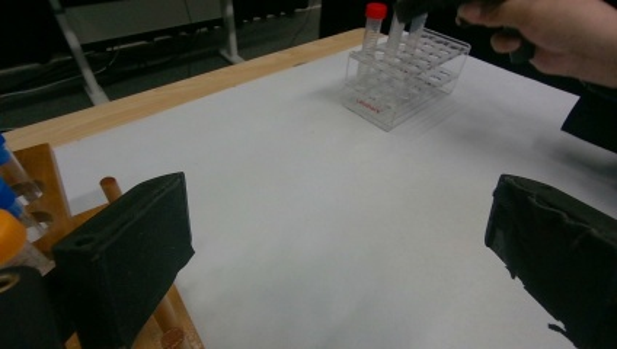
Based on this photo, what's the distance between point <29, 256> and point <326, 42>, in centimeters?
60.4 cm.
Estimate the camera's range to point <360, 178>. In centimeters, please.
32.8 cm.
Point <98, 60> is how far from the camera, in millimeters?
1727 mm.
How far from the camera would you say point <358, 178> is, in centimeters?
32.8 cm.
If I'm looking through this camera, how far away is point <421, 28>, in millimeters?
413 mm.
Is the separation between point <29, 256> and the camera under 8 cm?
No.
